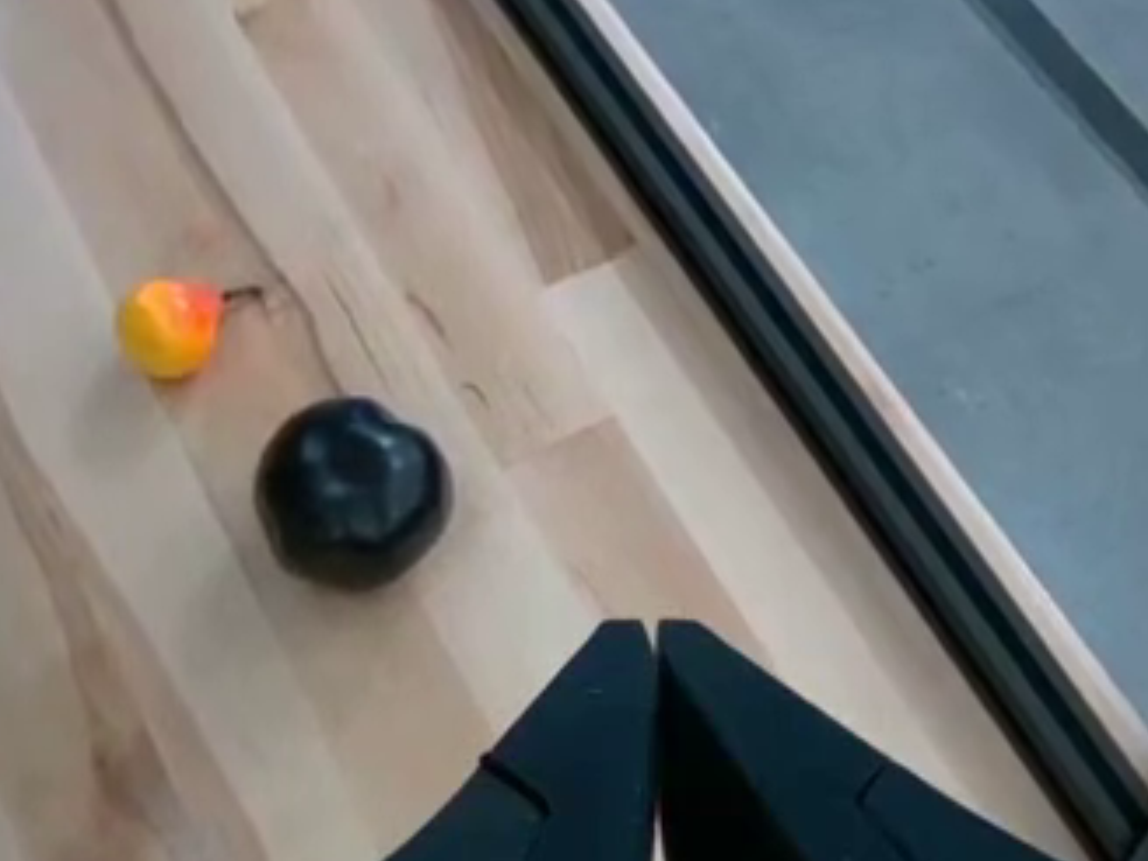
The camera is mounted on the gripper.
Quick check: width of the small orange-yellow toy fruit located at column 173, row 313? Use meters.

Around 0.031 meters.

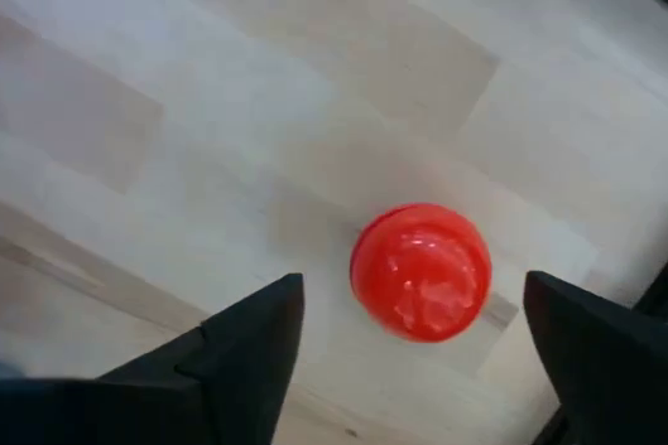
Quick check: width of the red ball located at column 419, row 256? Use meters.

Around 0.053 meters.

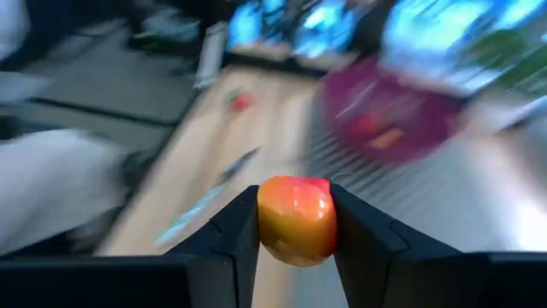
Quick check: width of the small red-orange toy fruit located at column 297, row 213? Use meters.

Around 0.025 meters.

